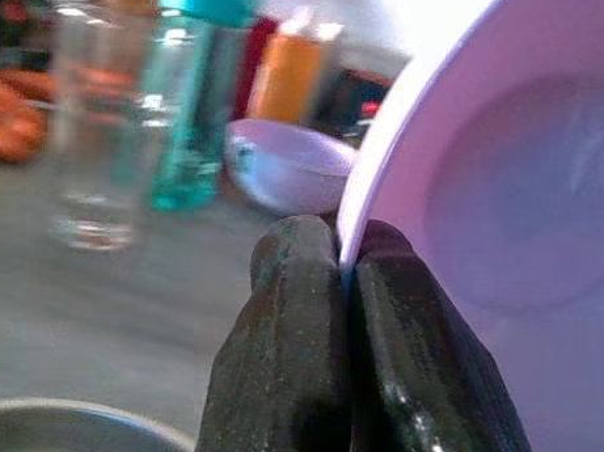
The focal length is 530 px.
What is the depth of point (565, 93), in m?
0.119
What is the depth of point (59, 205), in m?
0.351
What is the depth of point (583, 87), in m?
0.118
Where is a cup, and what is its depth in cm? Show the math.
Position in the image: (101, 42)
Edge pixels: (53, 125), (140, 129)
Size in the image = sqrt((140 - 53)^2 + (129 - 125)^2) = 87 px
Physical size: about 5.4 cm
Depth = focal length * physical size / size in the image = 530 * 5.4 / 87 = 32.9 cm
